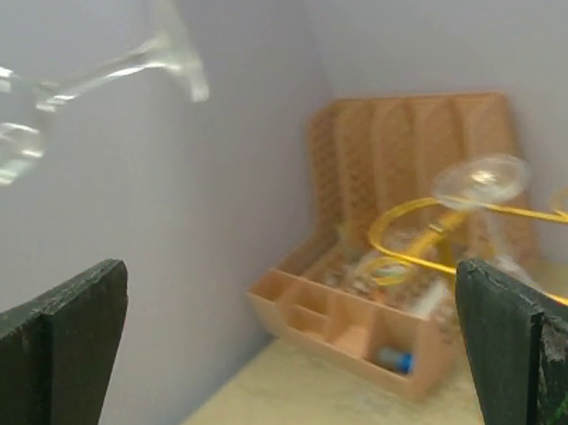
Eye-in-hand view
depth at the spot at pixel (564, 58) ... 65.2 centimetres
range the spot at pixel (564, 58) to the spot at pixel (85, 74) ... 60.0 centimetres
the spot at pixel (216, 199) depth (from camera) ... 87.1 centimetres
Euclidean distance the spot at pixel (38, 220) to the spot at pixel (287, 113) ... 42.5 centimetres
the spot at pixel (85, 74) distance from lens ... 72.9 centimetres
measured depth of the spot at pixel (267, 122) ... 90.9 centimetres
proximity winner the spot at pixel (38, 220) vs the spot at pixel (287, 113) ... the spot at pixel (38, 220)
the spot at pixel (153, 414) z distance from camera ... 84.4 centimetres
